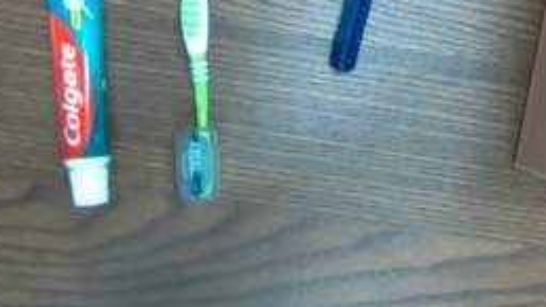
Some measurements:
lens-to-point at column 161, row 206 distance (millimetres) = 348
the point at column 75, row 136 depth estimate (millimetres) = 321
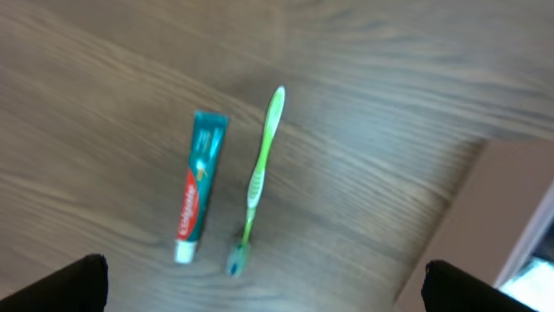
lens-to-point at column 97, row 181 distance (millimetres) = 324
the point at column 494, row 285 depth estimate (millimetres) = 218
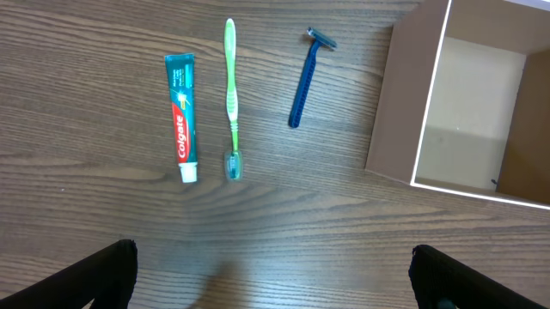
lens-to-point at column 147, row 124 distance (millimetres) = 324
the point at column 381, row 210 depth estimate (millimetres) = 358
